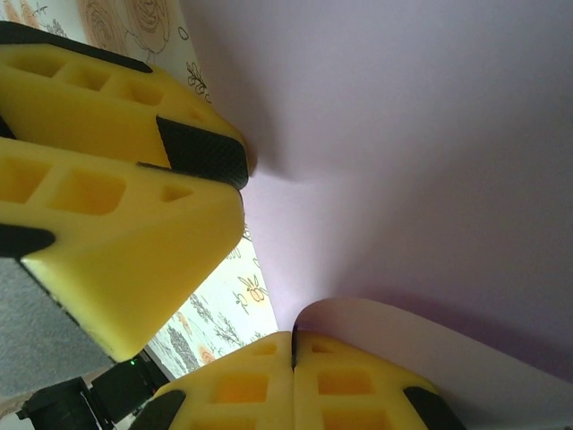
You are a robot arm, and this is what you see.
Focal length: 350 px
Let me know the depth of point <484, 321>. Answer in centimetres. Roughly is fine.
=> 6 centimetres
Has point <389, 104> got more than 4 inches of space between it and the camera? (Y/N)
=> N
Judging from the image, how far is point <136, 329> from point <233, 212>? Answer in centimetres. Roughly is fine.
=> 3 centimetres
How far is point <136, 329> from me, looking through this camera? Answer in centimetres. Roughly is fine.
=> 7 centimetres
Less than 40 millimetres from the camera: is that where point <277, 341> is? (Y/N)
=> N
